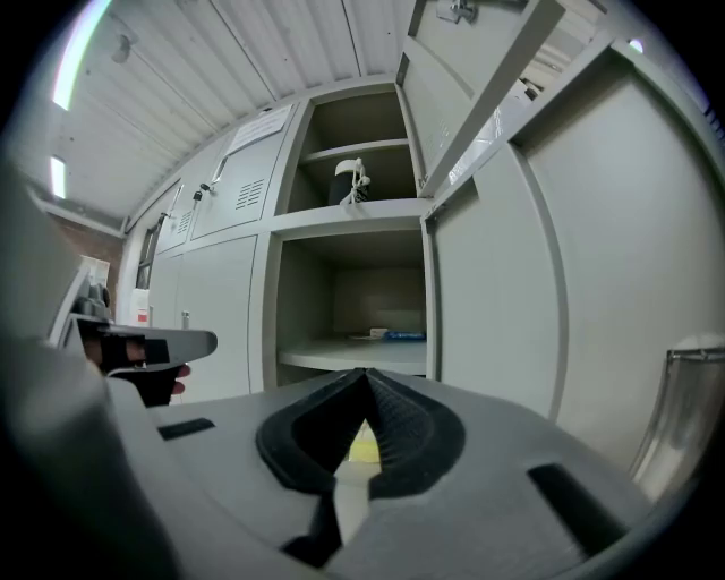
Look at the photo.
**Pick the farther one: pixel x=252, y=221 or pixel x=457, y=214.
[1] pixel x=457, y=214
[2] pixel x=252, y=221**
[2] pixel x=252, y=221

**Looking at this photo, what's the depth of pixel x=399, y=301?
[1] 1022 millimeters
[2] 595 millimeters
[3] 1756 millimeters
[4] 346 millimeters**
[2] 595 millimeters

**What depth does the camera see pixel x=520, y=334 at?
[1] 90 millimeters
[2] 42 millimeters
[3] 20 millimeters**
[1] 90 millimeters

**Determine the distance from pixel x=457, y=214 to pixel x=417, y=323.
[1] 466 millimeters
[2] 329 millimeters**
[1] 466 millimeters

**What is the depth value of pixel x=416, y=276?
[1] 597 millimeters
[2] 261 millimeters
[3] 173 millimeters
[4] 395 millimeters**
[1] 597 millimeters

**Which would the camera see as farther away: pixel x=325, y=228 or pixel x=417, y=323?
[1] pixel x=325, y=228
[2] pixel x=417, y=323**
[2] pixel x=417, y=323

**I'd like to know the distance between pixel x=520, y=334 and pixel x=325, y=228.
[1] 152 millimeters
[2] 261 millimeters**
[2] 261 millimeters

